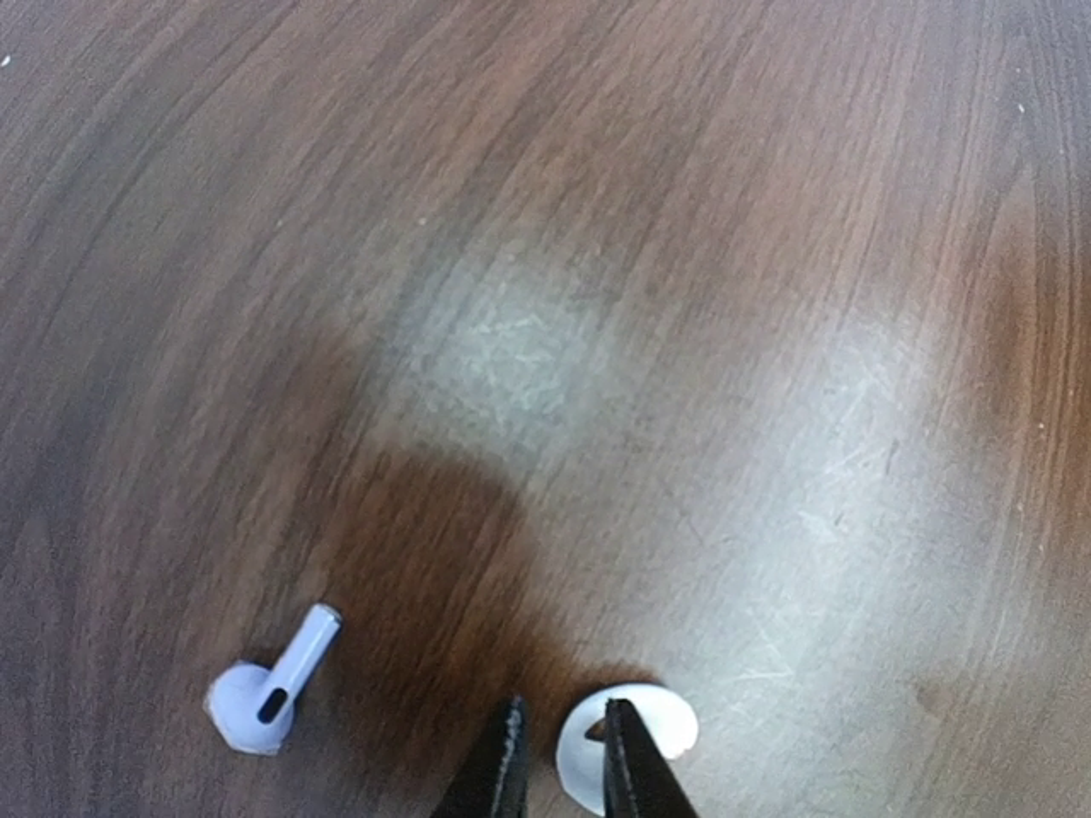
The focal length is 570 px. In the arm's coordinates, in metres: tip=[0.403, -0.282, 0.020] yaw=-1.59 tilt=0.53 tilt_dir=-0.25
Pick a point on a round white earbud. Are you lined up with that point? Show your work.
Round white earbud: pixel (670, 728)
Going straight down, the gripper lands at: (561, 707)
Error right in the image ≈ 0.021 m
Error up in the image ≈ -0.006 m
Image right, in the arm's axes = (cos(yaw), sin(yaw)) = (cos(-1.59), sin(-1.59)) = (-0.019, -1.000)
Image up, in the arm's axes = (-sin(yaw), cos(yaw)) = (1.000, -0.019)
Move = error right * image right + error up * image up = 0.021 * (-0.019, -1.000) + (-0.006) * (1.000, -0.019) = (-0.006, -0.021) m
New position = tip + move = (0.403, -0.282) + (-0.006, -0.021) = (0.397, -0.303) m
Length of the move = sqrt((-0.006)^2 + (-0.021)^2) = 0.022 m
Lined up (within 0.02 m)? 0.022 >= 0.02, so no
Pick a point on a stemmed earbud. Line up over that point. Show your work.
Stemmed earbud: pixel (273, 692)
Going straight down, the gripper lands at: (561, 707)
Error right in the image ≈ -0.051 m
Error up in the image ≈ 0.005 m
Image right, in the arm's axes = (cos(yaw), sin(yaw)) = (cos(-1.59), sin(-1.59)) = (-0.019, -1.000)
Image up, in the arm's axes = (-sin(yaw), cos(yaw)) = (1.000, -0.019)
Move = error right * image right + error up * image up = -0.051 * (-0.019, -1.000) + 0.005 * (1.000, -0.019) = (0.006, 0.051) m
New position = tip + move = (0.403, -0.282) + (0.006, 0.051) = (0.409, -0.231) m
Length of the move = sqrt(0.006^2 + 0.051^2) = 0.051 m
Lined up to begin with (within 0.02 m)? 0.051 >= 0.02, so no
